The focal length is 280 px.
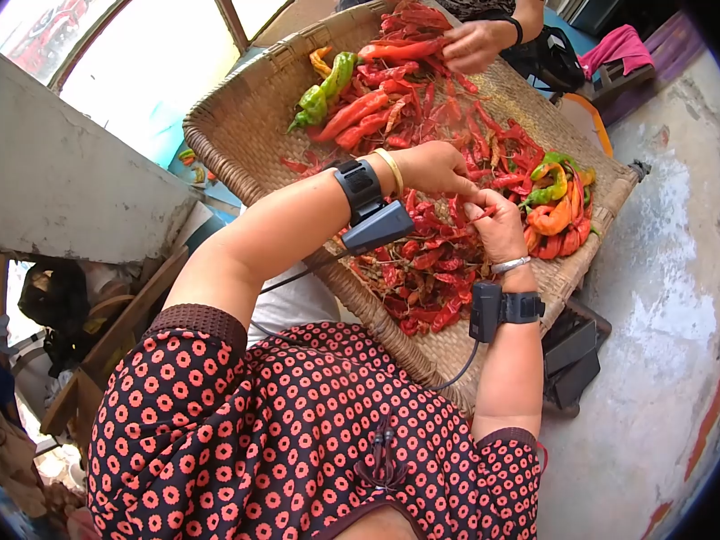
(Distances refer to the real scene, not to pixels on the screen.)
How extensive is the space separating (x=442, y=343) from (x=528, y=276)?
0.178 metres

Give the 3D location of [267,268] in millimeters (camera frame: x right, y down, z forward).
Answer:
(-86, -1, 248)

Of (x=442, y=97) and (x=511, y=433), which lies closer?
(x=511, y=433)

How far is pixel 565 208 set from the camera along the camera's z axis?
0.341m

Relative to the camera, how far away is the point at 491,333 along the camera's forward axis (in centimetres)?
29.9

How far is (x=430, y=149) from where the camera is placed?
274 mm

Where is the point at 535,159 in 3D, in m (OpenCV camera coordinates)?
(0.285, -0.173, 0.354)

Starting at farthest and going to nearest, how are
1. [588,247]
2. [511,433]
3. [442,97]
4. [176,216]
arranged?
[176,216] → [442,97] → [588,247] → [511,433]

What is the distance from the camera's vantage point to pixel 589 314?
45.8 centimetres

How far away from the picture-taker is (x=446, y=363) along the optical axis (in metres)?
0.384

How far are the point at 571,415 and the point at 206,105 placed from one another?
3.041 feet

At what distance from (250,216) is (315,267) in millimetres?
105

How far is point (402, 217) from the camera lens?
0.860 feet

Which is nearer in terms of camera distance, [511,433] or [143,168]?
[511,433]

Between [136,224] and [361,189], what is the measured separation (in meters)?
0.606

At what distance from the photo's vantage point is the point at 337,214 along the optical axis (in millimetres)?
262

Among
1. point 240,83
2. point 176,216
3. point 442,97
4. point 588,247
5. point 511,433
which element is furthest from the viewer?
point 176,216

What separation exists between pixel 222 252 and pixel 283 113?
271mm

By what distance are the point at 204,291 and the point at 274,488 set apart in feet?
0.511

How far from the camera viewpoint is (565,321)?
466mm

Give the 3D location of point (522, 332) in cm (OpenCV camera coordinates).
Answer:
(18.8, 7.3, 27.6)

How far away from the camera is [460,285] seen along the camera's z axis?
38.2cm

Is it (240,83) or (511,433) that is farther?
(240,83)
